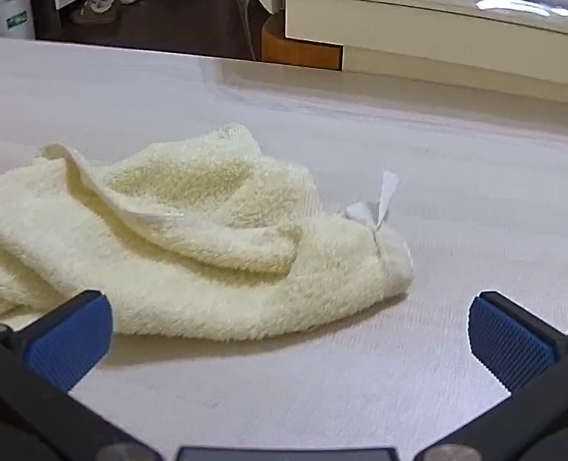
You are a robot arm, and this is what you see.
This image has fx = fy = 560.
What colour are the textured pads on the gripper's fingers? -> Blue
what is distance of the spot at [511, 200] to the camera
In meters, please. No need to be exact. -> 0.31
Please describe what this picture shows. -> A crumpled pale yellow towel with a white tag lies on a light-coloured surface between the two fingers of a gripper.
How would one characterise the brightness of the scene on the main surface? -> Evenly and adequately lit
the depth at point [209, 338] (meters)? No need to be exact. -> 0.23
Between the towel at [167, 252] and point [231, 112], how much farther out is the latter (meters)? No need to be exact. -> 0.15
